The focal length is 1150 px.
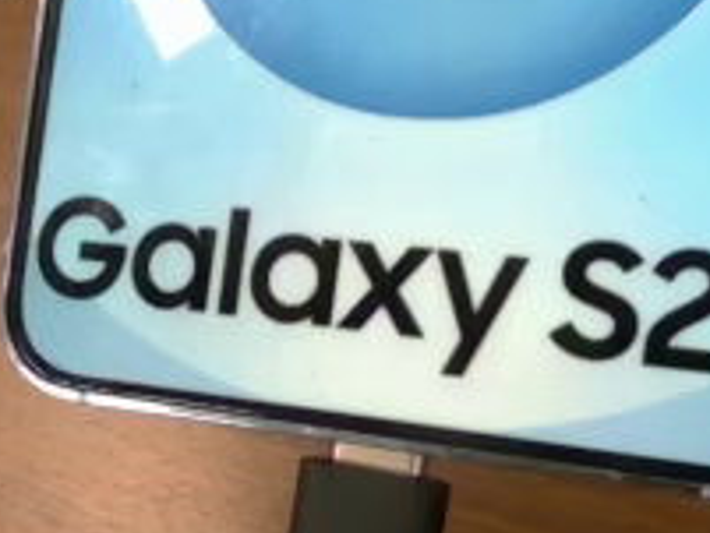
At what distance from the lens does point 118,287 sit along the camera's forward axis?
9.4 centimetres

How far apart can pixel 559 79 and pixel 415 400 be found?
26 millimetres

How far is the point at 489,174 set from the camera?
0.087m

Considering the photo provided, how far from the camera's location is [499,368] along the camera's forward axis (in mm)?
84

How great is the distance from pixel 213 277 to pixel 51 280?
0.048 ft

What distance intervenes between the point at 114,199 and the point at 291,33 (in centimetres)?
2.0

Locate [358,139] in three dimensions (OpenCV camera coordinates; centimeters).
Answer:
(0.0, -1.0, 9.0)

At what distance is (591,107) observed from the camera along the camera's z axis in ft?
0.281

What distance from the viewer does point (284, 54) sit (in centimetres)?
9.3

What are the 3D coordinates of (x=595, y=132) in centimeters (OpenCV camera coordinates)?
(1.7, -1.0, 8.5)

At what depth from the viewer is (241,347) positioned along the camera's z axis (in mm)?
90

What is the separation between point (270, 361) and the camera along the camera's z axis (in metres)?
0.089

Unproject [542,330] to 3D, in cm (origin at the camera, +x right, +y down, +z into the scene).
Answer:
(1.4, 0.5, 8.4)

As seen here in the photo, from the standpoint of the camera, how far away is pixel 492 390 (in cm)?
8.4

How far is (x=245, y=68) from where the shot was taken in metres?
0.094

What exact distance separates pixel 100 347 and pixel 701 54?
51mm
